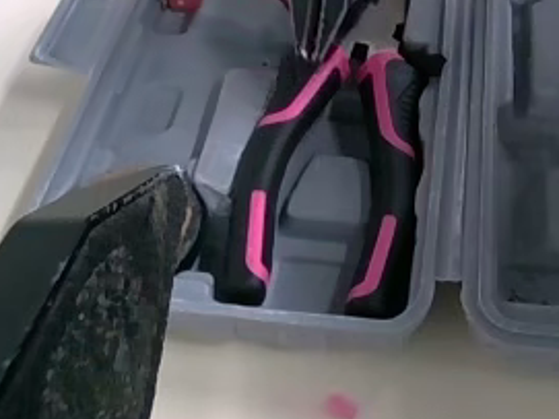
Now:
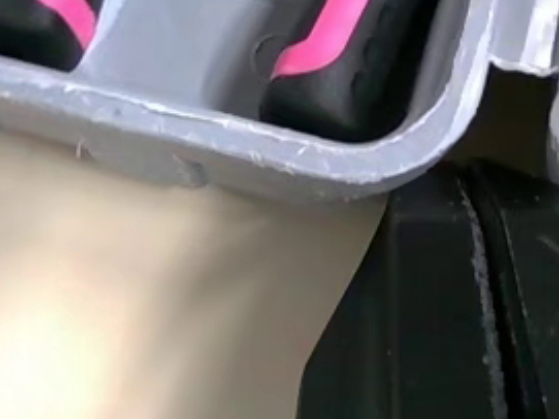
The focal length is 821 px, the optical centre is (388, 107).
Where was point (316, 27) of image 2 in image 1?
[366, 276]
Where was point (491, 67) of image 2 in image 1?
[436, 281]
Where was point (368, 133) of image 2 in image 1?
[392, 314]
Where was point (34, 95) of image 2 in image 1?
[261, 319]
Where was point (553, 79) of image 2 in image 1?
[461, 282]
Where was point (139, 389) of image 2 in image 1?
out of view
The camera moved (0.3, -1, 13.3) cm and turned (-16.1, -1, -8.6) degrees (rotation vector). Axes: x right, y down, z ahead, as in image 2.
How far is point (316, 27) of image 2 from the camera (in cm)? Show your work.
Match in image 1: (366, 276)
Lens distortion: small
Corrected for the turn = (366, 276) rotated by (16.1, 1, 8.6) degrees = (373, 40)
Shift in x = 373 - 316 = 57 px
Pixels from centre = 373 - 388 = -15 px
Depth = (focal length * move right - pixels from centre * move ahead) / shift = (821 * 0.3 - (-15) * 13.3) / 57 = (246.3 - (-199.5)) / 57 = 445.8 / 57 = 7.8 cm
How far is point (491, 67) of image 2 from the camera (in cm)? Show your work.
Match in image 1: (436, 281)
Lens distortion: small
Corrected for the turn = (436, 281) rotated by (16.1, 1, 8.6) degrees = (440, 55)
Shift in x = 440 - 491 = -51 px
Pixels from centre = 440 - 388 = 52 px
Depth = (focal length * move right - pixels from centre * move ahead) / shift = (821 * 0.3 - 52 * 13.3) / (-51) = (246.3 - 691.6) / (-51) = -445.3 / (-51) = 8.7 cm
